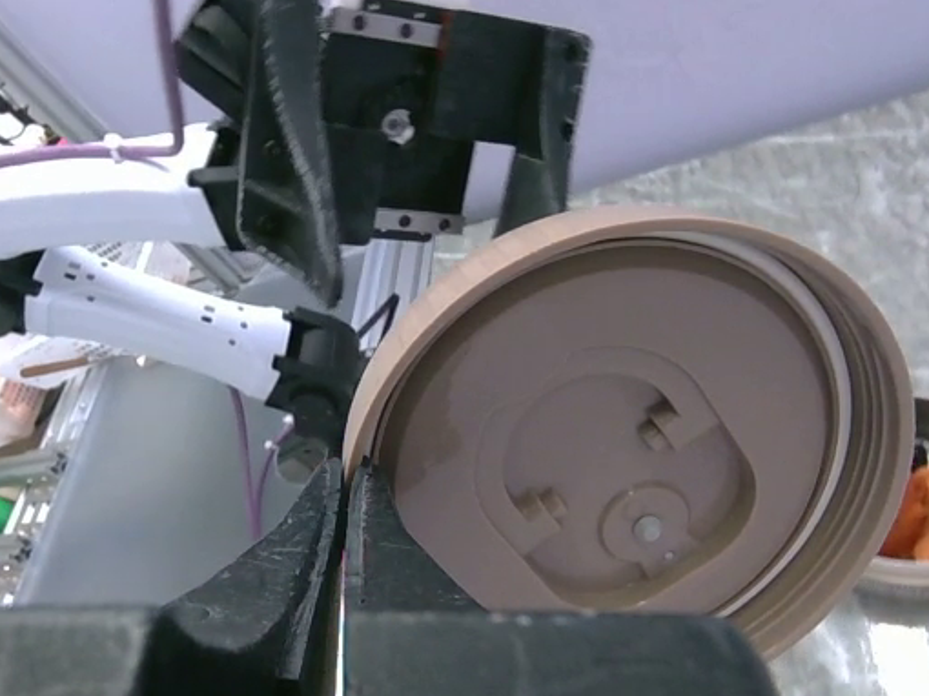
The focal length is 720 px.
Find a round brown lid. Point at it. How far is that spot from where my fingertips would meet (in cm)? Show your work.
Where the fingertips would meet: pixel (350, 477), depth ≈ 14.9 cm
Round brown lid: pixel (643, 409), depth ≈ 14.8 cm
Ahead = object depth - fingertip depth = 14.8 - 14.9 = -0.1 cm
Right of the fingertips ≈ 6.1 cm
Down from the fingertips ≈ -1.4 cm
Distance = sqrt(ahead^2 + right^2 + down^2) = sqrt((-0.1)^2 + 6.1^2 + (-1.4)^2) = 6.3 cm
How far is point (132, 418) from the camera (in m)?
0.920
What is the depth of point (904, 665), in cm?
39.8
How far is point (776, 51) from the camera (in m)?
0.611
